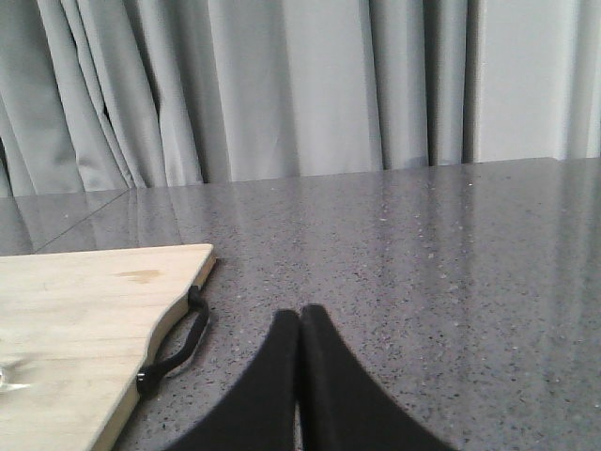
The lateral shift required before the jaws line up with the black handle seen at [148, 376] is 0.087 metres to the left.
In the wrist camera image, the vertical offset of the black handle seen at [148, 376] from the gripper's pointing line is 0.107 metres down.
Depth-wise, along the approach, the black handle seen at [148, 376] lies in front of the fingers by 0.117 metres.
